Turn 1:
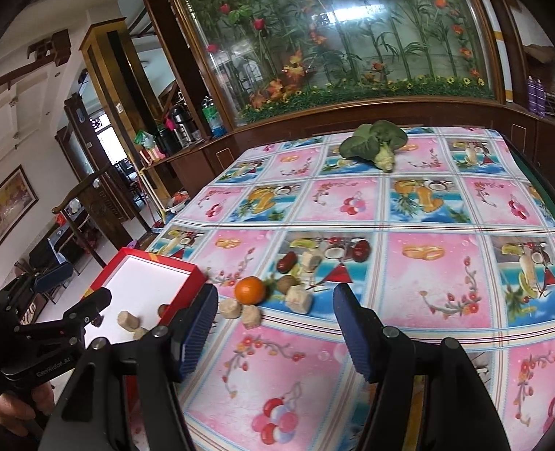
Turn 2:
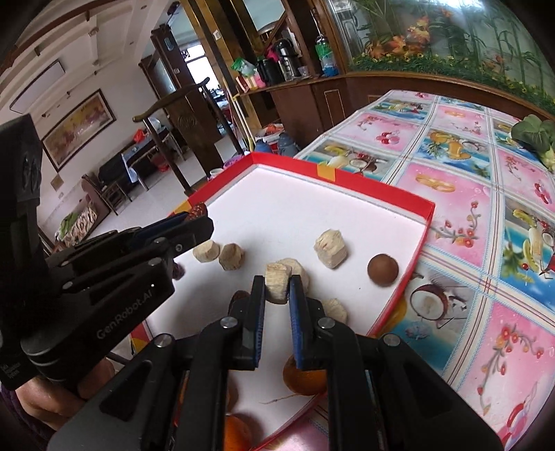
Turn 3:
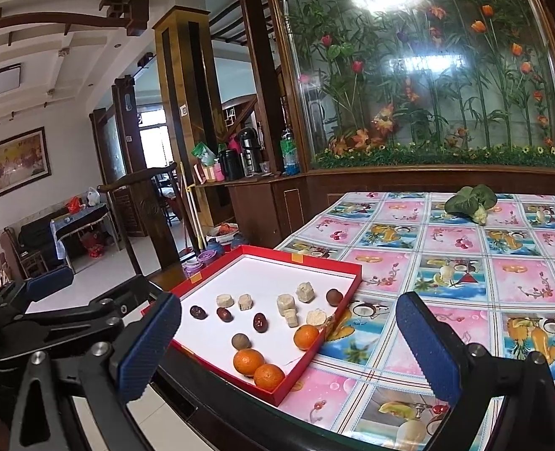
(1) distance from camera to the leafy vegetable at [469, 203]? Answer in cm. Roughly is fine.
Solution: about 49cm
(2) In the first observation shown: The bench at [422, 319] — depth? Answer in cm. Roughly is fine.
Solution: about 16cm
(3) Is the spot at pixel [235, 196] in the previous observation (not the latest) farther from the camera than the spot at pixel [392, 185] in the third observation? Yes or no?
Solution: no
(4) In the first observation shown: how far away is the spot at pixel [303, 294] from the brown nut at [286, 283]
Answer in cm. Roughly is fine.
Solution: about 3cm
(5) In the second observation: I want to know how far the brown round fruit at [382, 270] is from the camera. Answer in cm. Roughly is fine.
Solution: about 13cm
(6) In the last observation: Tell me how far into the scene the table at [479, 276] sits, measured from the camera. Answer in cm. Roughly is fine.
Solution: about 32cm
